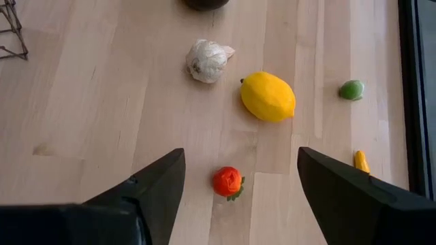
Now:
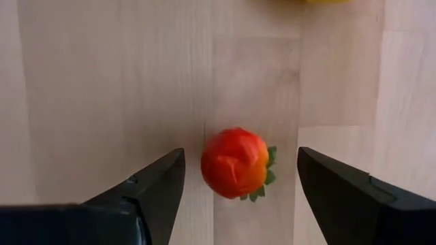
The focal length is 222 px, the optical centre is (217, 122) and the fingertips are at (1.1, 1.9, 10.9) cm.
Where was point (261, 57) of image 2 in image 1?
[241, 138]
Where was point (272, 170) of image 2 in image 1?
[242, 185]
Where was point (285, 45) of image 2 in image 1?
[251, 135]
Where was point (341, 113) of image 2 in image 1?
[274, 167]
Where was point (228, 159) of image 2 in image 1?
[226, 177]
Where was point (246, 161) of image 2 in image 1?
[233, 179]
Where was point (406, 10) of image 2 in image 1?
[301, 126]
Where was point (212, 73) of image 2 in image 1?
[219, 142]
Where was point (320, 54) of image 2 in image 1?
[265, 140]
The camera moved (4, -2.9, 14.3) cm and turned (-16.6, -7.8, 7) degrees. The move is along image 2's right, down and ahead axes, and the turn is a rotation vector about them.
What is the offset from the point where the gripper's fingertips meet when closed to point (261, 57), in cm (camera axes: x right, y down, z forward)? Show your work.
Match in image 1: (241, 138)
Lens distortion: small, but the shift is too small to rely on once the turn is undone
Depth by eye ~ 11.8 cm
Right of the camera = (x - centre x) * depth / focal length = (261 - 217) * 11.8 / 222 = 2.3 cm
Down from the camera = (y - centre y) * depth / focal length = (57 - 122) * 11.8 / 222 = -3.5 cm
From the fingertips = (right, down, depth) - fingertips = (2.3, -3.5, 11.8) - (1.1, 1.9, 10.9) = (1.2, -5.4, 0.9) cm
Would the fingertips close on that exact spot? no
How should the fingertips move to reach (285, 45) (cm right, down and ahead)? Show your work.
Match in image 1: (251, 135)
Lens distortion: small
Without the rotation = (251, 135) rotated by (16.6, 7.8, -7) degrees = (282, 63)
Shift in y = 63 - 45 = 18 px
Pixels from centre = 63 - 122 = -59 px
Depth = (focal length * move down - pixels from centre * move ahead) / shift = (222 * (-2.9) - (-59) * 14.3) / 18 = (-643.8 - (-843.7)) / 18 = 199.9 / 18 = 11.1 cm
Right of the camera = (x - centre x) * depth / focal length = (285 - 217) * 11.1 / 222 = 3.4 cm
Down from the camera = (y - centre y) * depth / focal length = (45 - 122) * 11.1 / 222 = -3.8 cm
From the fingertips = (right, down, depth) - fingertips = (3.4, -3.8, 11.1) - (1.1, 1.9, 10.9) = (2.3, -5.7, 0.2) cm
Would the fingertips close on that exact spot? no
